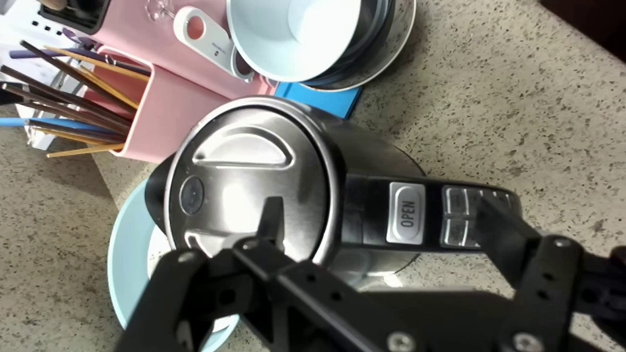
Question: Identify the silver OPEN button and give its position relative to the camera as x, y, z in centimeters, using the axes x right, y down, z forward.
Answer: (4.4, 1.7, 16.9)

